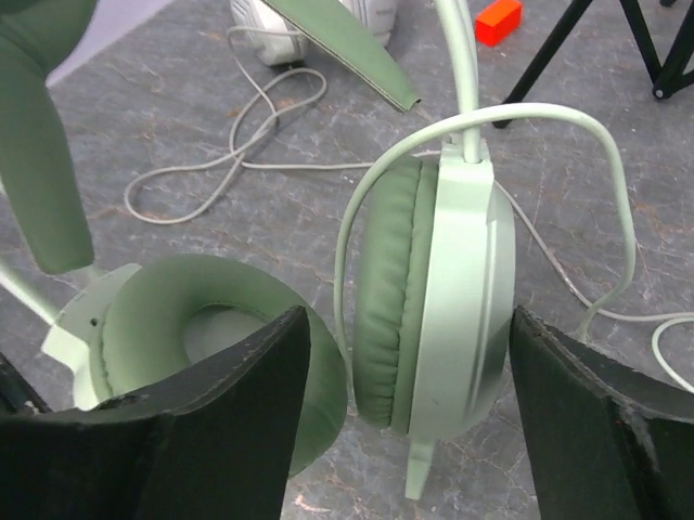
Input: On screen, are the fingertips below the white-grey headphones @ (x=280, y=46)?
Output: yes
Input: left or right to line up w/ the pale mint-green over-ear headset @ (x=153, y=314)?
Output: left
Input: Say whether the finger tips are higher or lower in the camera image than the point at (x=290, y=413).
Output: higher
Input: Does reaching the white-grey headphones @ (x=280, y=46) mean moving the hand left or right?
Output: left
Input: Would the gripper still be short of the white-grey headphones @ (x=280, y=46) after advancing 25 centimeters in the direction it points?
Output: yes
